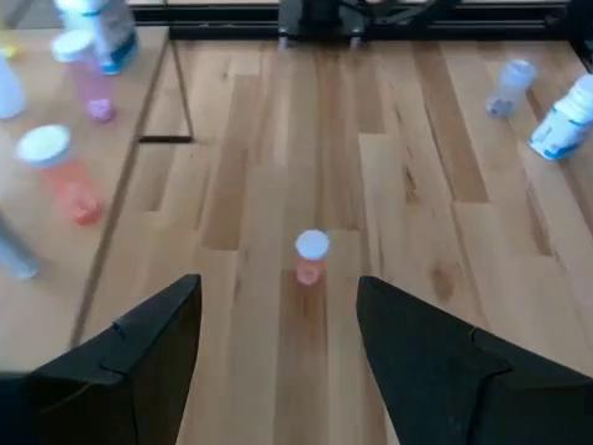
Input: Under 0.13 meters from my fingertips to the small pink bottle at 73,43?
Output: No
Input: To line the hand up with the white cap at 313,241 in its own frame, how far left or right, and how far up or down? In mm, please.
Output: Go 41 millimeters to the right and 72 millimeters down.
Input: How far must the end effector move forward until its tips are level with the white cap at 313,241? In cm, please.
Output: 21.6 centimeters from the fingertips.
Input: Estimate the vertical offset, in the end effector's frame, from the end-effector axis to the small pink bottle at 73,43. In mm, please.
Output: Move 79 millimeters up.
